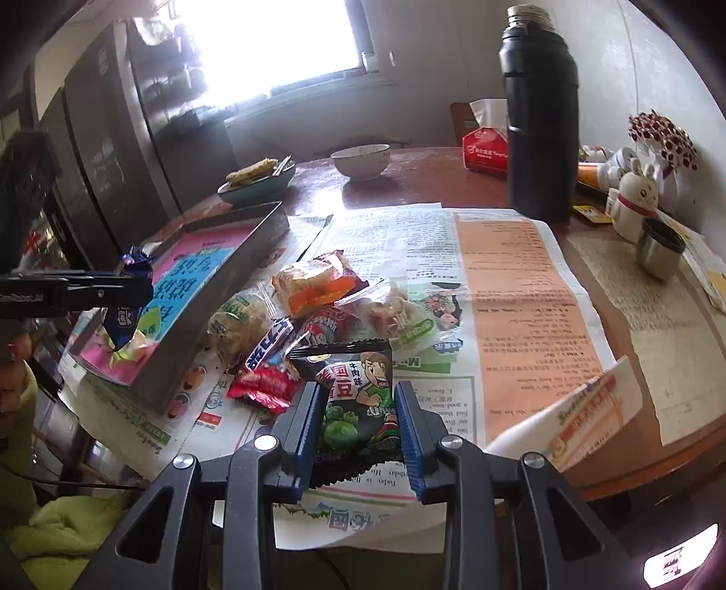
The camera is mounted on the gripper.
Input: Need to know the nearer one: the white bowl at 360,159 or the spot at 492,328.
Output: the spot at 492,328
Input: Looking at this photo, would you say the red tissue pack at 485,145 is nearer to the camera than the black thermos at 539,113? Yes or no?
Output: no
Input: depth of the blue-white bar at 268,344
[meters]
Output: 0.187 meters
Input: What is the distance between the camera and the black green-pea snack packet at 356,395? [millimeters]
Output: 111 millimeters
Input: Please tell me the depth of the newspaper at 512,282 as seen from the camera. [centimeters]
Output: 21.3 centimeters
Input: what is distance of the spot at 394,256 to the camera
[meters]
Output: 0.271 meters
